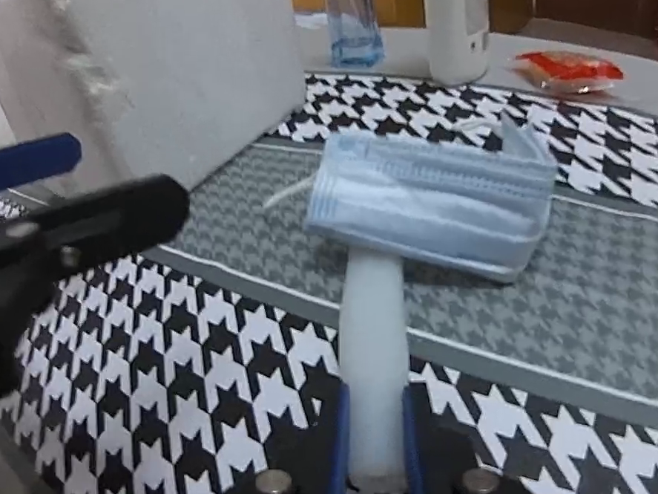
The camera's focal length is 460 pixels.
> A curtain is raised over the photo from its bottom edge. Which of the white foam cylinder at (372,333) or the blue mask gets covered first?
The white foam cylinder
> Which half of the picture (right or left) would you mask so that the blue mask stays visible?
Left
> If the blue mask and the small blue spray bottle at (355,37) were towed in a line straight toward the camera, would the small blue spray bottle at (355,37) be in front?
No
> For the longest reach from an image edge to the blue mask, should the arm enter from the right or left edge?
Left
